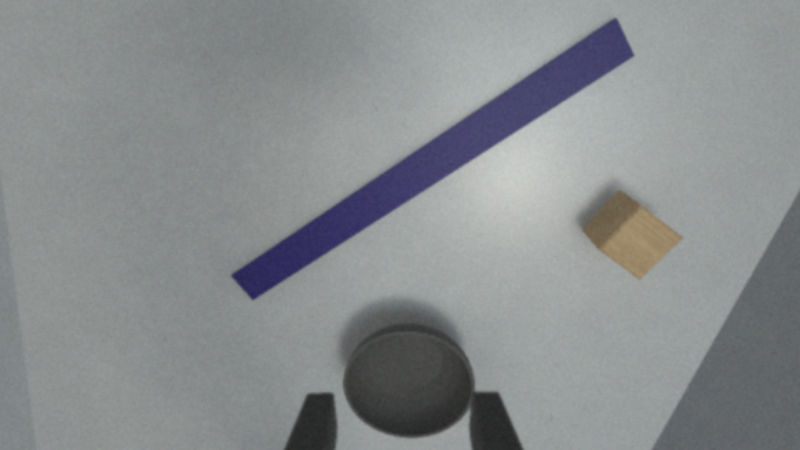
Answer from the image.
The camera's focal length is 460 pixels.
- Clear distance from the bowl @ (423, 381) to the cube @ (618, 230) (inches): 4.4
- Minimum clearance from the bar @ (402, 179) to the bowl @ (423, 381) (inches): 2.5
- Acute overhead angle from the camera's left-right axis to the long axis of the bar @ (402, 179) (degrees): 35
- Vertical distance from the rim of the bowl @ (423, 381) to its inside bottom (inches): 1.2
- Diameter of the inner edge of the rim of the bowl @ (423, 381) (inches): 3.5
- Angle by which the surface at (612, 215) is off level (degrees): 90
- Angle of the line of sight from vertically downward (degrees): 20
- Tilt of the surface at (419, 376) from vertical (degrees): 90
